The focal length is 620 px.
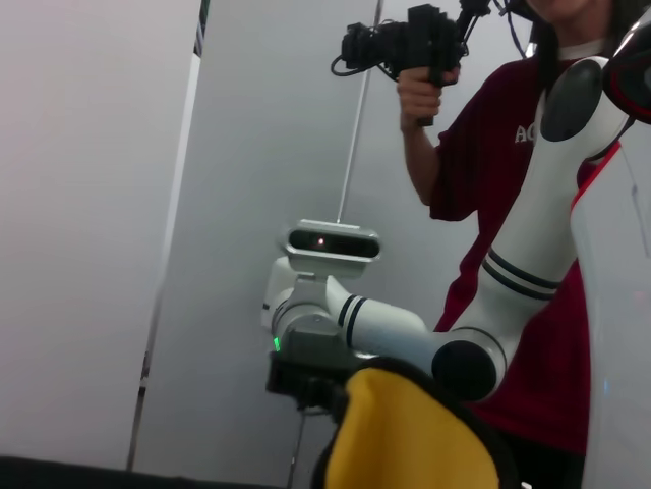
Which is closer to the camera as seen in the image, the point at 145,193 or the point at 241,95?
the point at 145,193

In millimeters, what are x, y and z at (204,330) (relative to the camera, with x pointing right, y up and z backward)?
(-255, -186, -1388)

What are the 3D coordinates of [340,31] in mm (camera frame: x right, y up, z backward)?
(48, 483, -1392)

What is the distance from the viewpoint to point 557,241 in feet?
2.042

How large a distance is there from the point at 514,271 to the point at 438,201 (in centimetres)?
44.7

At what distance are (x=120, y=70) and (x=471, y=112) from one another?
0.543 metres

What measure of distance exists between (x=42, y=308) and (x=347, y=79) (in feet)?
2.829

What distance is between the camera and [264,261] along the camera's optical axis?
4.610 feet

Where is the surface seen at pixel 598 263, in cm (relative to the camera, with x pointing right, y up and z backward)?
(19.0, -1.1, -42.5)

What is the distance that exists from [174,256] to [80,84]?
24.75 inches

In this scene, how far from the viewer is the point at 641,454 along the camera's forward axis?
36.4 centimetres

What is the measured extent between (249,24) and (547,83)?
72.3cm

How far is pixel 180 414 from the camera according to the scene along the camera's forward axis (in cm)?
138.1

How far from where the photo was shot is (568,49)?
2.890ft

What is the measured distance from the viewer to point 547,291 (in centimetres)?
64.2

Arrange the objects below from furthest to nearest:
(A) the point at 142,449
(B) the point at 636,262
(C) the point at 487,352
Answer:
1. (A) the point at 142,449
2. (C) the point at 487,352
3. (B) the point at 636,262

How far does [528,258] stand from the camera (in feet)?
2.080

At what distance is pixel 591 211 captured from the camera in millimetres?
445

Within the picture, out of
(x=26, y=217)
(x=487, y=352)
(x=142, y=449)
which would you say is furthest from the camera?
(x=142, y=449)

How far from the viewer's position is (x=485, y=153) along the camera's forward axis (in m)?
0.992

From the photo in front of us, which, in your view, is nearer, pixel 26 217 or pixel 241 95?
pixel 26 217

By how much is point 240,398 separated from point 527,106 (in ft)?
2.883

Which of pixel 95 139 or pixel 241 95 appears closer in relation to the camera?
pixel 95 139
